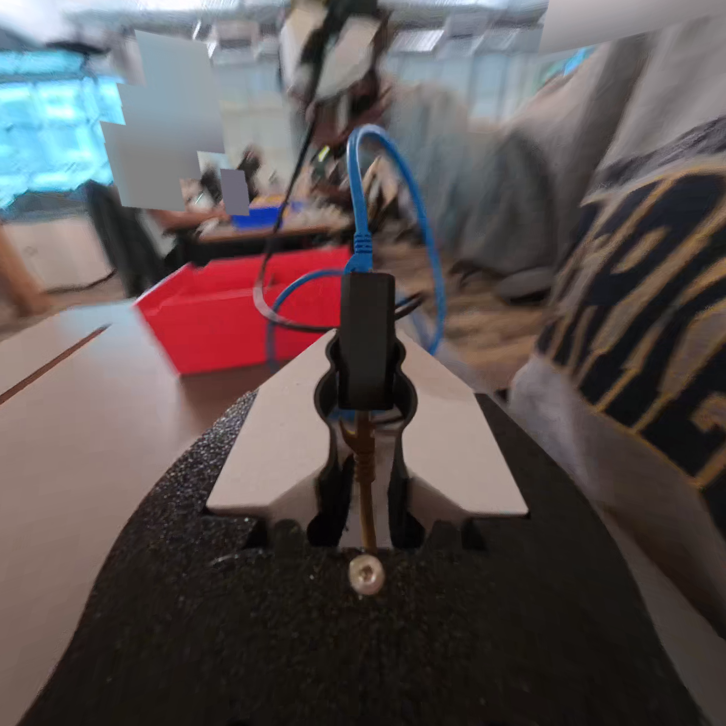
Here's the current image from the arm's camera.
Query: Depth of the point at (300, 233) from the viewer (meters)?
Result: 1.696 meters, roughly.
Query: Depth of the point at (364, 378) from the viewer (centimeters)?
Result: Close to 10.9 centimeters.
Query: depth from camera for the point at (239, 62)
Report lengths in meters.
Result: Approximately 4.823 meters.
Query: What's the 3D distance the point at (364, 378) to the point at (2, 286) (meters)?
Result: It comes to 4.086 meters.
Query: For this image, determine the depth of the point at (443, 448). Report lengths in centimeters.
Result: The point at (443, 448) sits about 7.7 centimeters away.
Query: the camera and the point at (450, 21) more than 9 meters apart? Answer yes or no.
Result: No
